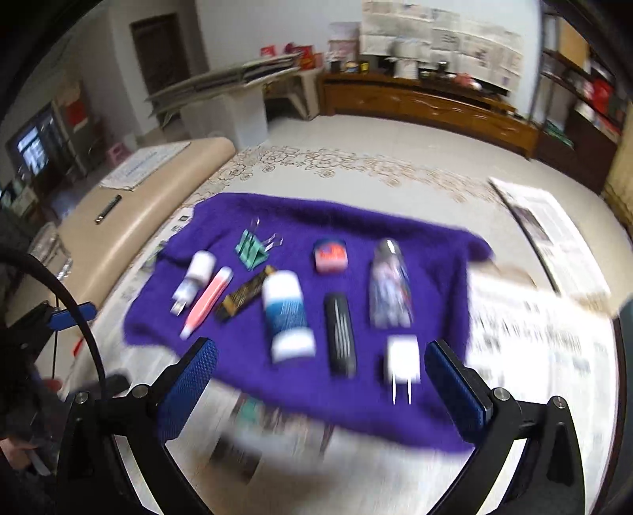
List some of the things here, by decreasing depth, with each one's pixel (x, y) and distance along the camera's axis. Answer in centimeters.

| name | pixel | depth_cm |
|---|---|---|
| brown wooden cabinet | [449, 106] | 133.2 |
| newspaper | [129, 174] | 43.3 |
| green binder clip | [252, 252] | 26.9 |
| purple towel | [436, 258] | 24.3 |
| pink pen | [203, 307] | 23.4 |
| clear plastic bottle | [390, 299] | 21.0 |
| white glue bottle | [286, 317] | 19.4 |
| black marker | [342, 358] | 19.3 |
| white charger plug | [402, 365] | 17.0 |

